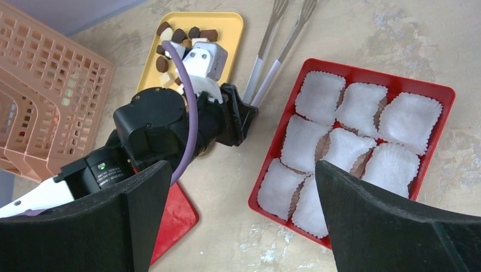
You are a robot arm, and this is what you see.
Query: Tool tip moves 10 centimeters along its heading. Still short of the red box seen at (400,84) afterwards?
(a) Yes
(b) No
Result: (a)
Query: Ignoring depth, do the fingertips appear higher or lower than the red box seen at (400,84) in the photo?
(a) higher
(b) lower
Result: (b)
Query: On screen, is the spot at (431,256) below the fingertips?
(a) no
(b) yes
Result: (b)
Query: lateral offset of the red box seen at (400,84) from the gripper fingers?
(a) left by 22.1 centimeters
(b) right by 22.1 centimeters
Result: (b)
